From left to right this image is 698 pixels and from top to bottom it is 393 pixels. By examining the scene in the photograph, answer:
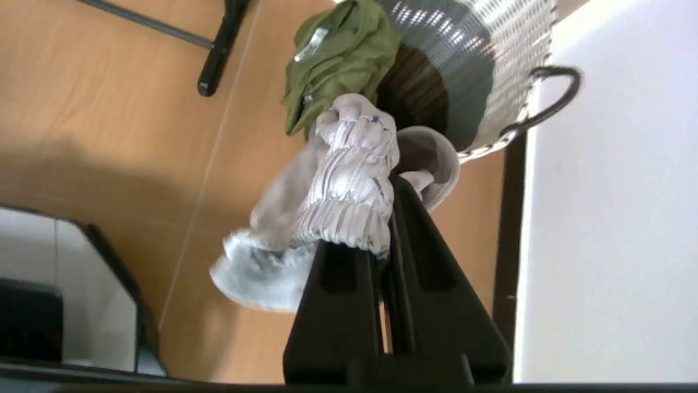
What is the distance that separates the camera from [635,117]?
78.6cm

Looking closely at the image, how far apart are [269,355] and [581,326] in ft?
2.30

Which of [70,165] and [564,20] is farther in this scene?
[564,20]

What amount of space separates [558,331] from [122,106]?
3.759ft

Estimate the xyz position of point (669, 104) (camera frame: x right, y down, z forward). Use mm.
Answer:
(672, -198, 727)

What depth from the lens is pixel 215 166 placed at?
0.81m

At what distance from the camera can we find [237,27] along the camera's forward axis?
87.4 centimetres

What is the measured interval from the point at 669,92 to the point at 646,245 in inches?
12.91

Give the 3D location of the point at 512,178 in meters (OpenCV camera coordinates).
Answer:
(0.487, -0.060, 1.043)

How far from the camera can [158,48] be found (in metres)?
0.82

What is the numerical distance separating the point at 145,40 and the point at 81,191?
376 millimetres

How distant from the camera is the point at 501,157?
106.6 centimetres

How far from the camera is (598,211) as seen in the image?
2.670 feet

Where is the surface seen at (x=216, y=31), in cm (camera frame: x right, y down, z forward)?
(-32.7, -41.6, 86.6)

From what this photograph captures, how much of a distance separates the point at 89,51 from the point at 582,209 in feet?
3.98

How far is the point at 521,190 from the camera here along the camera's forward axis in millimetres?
1022

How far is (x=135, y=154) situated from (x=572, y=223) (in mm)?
1045

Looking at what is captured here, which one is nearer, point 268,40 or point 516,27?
point 516,27

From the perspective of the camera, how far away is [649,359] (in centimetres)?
65.8

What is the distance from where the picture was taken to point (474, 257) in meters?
1.00
